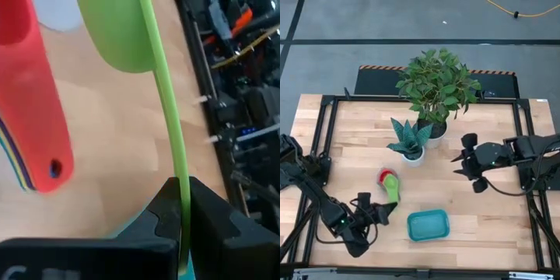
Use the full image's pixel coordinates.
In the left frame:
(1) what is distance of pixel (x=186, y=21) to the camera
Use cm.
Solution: About 73.0 cm.
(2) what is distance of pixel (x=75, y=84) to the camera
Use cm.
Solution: About 26.0 cm.
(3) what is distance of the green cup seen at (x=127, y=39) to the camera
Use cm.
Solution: About 8.6 cm.
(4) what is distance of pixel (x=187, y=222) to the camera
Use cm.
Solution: About 8.5 cm.
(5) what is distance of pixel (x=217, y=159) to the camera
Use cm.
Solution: About 61.8 cm.
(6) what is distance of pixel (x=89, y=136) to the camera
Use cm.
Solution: About 25.4 cm.
